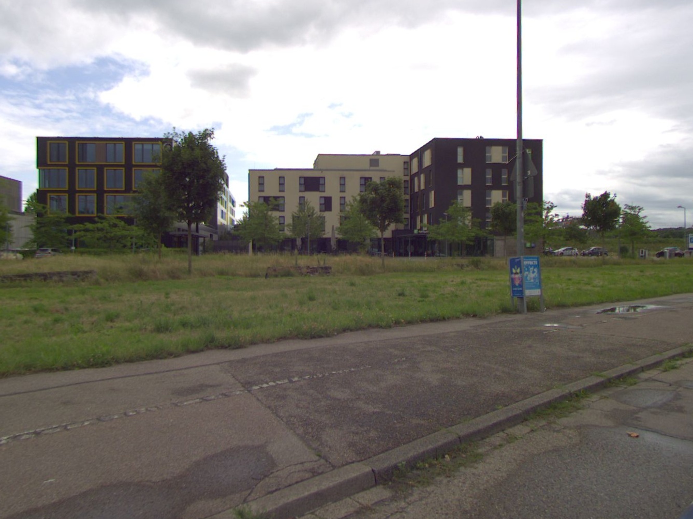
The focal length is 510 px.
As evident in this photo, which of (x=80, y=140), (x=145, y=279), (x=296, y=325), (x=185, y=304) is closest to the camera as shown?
(x=296, y=325)

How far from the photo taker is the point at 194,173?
21.2 metres

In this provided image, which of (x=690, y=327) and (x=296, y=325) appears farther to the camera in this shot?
(x=690, y=327)

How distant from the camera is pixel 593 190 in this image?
4516 cm

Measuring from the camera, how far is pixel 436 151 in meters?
72.7

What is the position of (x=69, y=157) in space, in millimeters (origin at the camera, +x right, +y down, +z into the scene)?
(-37086, -13073, 65244)

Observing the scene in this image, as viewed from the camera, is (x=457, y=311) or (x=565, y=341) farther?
(x=457, y=311)

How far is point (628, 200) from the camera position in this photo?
145ft

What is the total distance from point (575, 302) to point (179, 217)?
52.9 ft

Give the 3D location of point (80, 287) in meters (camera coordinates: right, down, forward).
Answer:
(-8.01, 0.80, 14.78)

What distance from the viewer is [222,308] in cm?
1106

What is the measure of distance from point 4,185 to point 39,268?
101 ft

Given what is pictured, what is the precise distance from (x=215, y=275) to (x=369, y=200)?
10.9 metres

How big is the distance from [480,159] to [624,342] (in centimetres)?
6857

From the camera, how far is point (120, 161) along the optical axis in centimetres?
6626

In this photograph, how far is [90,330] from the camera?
27.2 ft

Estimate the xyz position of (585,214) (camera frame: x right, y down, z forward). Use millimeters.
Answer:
(19752, -3616, 44956)

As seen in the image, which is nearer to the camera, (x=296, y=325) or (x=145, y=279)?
(x=296, y=325)

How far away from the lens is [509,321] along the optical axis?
10241 mm

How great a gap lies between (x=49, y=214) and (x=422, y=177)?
53.2 m

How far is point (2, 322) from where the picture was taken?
29.2ft

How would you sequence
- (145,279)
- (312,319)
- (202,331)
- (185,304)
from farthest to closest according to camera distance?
1. (145,279)
2. (185,304)
3. (312,319)
4. (202,331)

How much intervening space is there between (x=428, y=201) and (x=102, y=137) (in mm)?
46247
